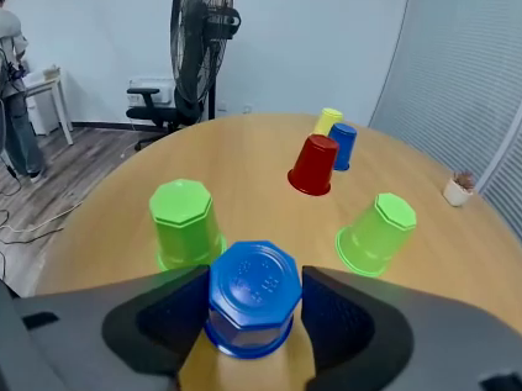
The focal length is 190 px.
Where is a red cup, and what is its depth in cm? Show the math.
Location: (312, 170)
Endpoints: (299, 156), (331, 172)
Size in the image = √((331 − 299)² + (172 − 156)²) = 36 px
True size ≈ 5.2 cm
Distance = focal length × true size ÷ size in the image = 190 × 5.2 ÷ 36 = 27.4 cm
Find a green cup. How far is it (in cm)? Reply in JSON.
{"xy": [367, 246], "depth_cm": 16.6}
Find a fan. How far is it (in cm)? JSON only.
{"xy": [205, 20], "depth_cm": 64.6}
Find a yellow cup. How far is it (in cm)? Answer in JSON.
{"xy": [331, 116], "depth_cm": 39.3}
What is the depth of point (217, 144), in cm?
36.4
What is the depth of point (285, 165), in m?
0.332
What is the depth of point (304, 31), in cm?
128.4
